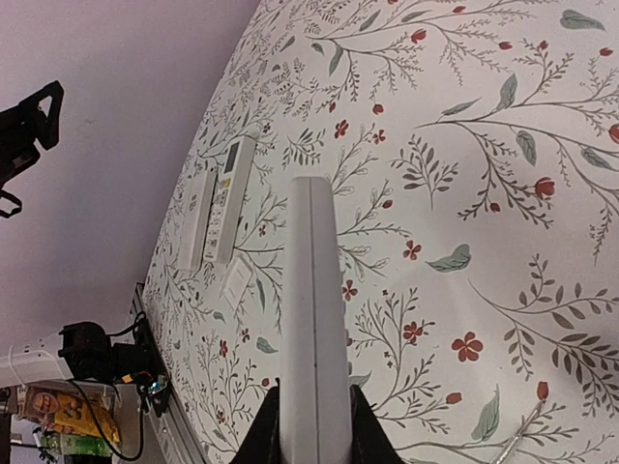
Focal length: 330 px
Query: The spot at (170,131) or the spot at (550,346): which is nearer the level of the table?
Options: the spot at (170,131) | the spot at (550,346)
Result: the spot at (550,346)
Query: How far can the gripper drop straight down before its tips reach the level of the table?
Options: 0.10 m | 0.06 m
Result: 0.10 m
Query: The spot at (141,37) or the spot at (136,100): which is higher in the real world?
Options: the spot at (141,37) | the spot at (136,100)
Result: the spot at (141,37)
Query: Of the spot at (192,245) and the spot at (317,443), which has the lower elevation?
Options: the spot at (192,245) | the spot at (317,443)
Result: the spot at (192,245)
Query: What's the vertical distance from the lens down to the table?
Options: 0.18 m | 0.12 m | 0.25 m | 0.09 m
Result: 0.18 m
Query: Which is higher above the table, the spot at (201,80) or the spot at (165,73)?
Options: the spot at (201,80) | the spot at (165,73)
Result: the spot at (165,73)
